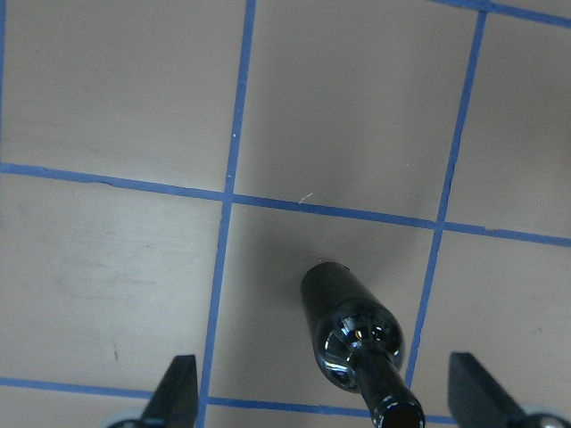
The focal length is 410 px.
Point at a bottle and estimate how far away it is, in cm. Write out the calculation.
Position in the image: (355, 333)
Edge pixels: (317, 360), (402, 337)
Apparent span = sqrt((402 - 317)^2 + (360 - 337)^2) = 88 px
Physical span ≈ 6.9 cm
Depth = focal length * physical span / apparent span = 410 * 6.9 / 88 = 32.1 cm
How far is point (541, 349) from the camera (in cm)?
50.6
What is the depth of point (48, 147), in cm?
42.7
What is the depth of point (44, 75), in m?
0.416
